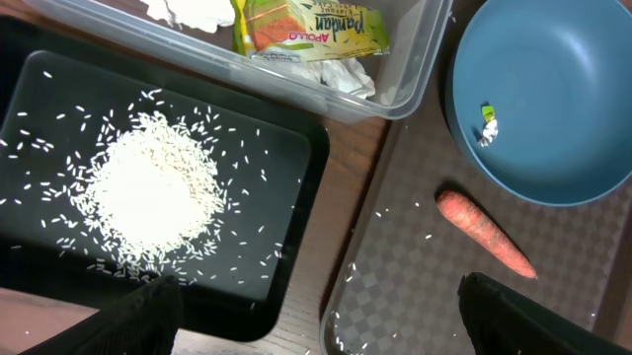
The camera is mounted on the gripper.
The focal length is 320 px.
### What's the along-axis gap between the gripper tips and the black tray near column 100, row 80? (in inches) Just the number.
8.1

### How big is the sideways gap from the hand to the black tray near column 100, row 80, and which way? (in inches) Just the number. Positive means right.
-7.3

### Distance between end-effector fingertips and the carrot near column 459, row 210? (in inches) Just the number.
9.2

